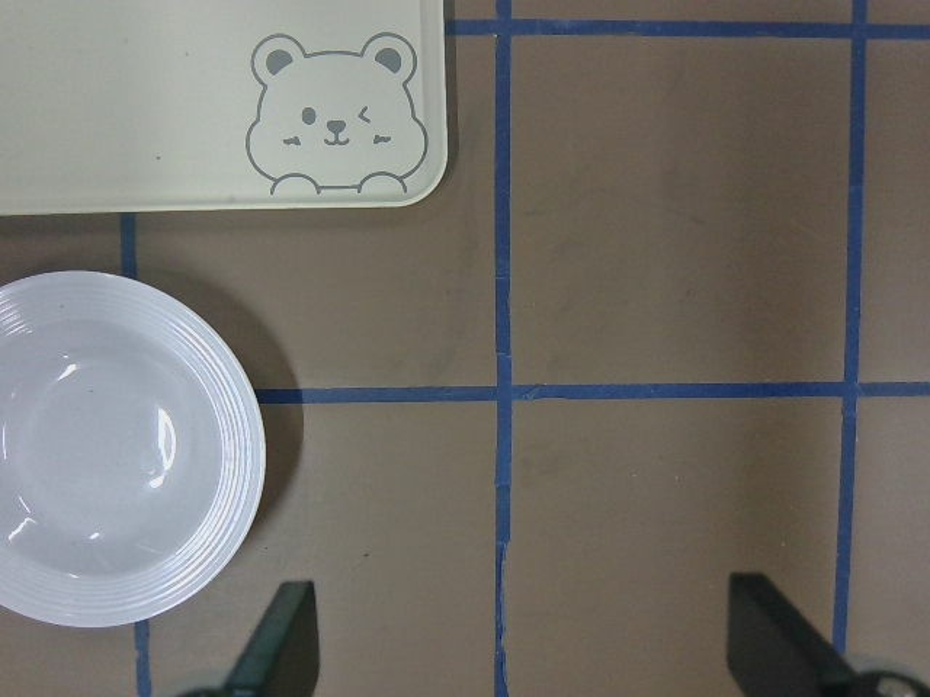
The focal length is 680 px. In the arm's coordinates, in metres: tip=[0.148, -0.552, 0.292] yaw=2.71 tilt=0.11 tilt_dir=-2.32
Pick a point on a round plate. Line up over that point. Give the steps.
Round plate: at (100, 452)
Where the gripper would land: (472, 430)
Error right in the picture ≈ -0.247 m
Error up in the picture ≈ -0.008 m
Picture right, in the arm's axes = (cos(yaw), sin(yaw)) = (cos(2.71), sin(2.71)) = (-0.908, 0.418)
Picture up, in the arm's axes = (-sin(yaw), cos(yaw)) = (-0.418, -0.908)
Move = error right × picture right + error up × picture up = -0.247 × (-0.908, 0.418) + (-0.008) × (-0.418, -0.908) = (0.228, -0.096) m
New position = tip + move = (0.148, -0.552) + (0.228, -0.096) = (0.376, -0.648) m
Distance to move = √(0.228² + (-0.096)²) = 0.247 m
Lined up before the move (within 0.02 m)? 0.247 ≥ 0.02, so no
